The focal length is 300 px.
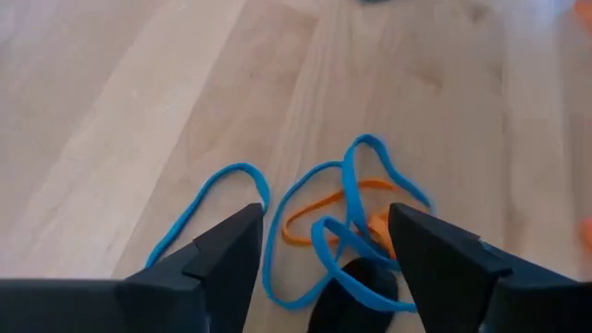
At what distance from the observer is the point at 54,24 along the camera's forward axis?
0.16 meters

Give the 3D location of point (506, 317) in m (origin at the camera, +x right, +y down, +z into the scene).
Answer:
(0.038, 0.027, 0.054)

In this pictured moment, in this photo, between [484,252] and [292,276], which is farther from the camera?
[292,276]

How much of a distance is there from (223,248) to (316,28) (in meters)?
0.17

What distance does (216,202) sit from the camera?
0.480 ft

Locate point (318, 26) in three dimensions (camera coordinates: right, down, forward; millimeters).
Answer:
(13, -95, 198)

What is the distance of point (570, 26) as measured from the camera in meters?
0.25

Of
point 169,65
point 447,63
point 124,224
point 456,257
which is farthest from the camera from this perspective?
point 447,63

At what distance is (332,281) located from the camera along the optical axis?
0.14 m

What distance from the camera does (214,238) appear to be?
77 mm

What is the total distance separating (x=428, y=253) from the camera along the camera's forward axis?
0.08 meters

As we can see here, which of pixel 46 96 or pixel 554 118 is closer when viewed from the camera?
pixel 46 96

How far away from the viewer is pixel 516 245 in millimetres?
169

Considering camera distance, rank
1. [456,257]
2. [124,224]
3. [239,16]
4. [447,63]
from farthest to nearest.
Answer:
[447,63]
[239,16]
[124,224]
[456,257]

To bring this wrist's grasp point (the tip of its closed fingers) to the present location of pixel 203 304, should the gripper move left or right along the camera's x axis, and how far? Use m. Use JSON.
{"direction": "left", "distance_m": 0.029}

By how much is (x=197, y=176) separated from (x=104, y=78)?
0.245ft

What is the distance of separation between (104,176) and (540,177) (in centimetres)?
25.1

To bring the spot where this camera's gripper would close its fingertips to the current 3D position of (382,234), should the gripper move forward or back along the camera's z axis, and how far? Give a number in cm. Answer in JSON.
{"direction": "forward", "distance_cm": 3.1}

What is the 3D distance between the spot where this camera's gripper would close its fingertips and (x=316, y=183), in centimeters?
5.1

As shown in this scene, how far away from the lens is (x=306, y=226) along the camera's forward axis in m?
0.15

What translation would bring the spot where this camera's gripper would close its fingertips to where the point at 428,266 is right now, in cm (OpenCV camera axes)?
(2.5, 0.7, -3.0)

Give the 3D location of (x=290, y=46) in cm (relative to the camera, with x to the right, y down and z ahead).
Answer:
(-0.5, -7.7, 18.8)

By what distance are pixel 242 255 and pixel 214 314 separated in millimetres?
20

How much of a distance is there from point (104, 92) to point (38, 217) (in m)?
0.07

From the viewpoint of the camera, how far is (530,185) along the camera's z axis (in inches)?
7.30

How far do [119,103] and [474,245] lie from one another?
167 mm

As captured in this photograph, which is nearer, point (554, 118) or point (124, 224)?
point (124, 224)
